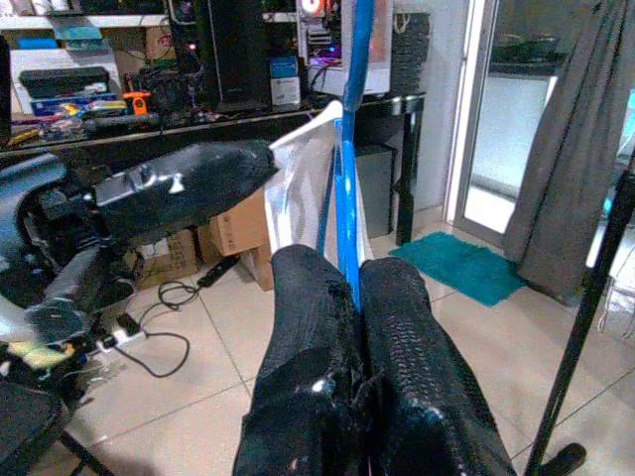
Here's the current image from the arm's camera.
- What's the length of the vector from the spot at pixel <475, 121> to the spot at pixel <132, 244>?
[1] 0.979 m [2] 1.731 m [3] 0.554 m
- [2] 1.731 m
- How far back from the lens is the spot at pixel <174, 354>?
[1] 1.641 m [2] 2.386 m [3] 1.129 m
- [3] 1.129 m
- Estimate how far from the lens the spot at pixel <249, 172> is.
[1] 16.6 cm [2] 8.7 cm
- [1] 16.6 cm
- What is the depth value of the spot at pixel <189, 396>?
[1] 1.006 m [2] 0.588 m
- [1] 1.006 m
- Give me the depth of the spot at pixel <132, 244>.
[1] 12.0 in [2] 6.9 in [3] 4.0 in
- [2] 6.9 in
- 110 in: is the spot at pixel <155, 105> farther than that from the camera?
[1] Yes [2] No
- [2] No
